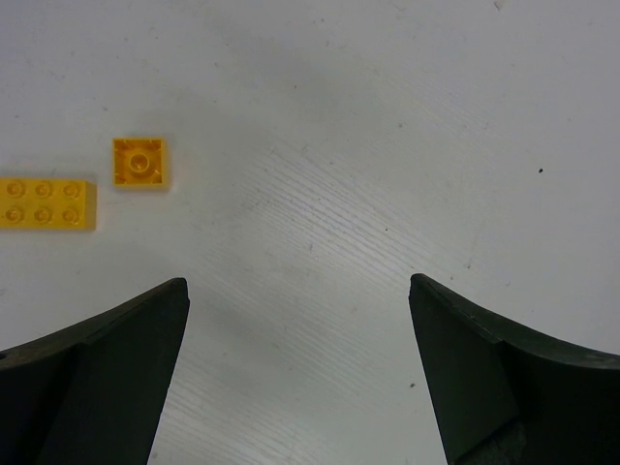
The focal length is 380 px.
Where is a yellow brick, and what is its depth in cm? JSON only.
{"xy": [40, 203], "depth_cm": 24.0}
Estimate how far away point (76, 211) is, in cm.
24.1
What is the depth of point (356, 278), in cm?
29.0
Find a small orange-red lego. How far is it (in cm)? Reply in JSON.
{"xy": [140, 159], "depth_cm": 25.6}
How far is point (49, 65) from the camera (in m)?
0.26
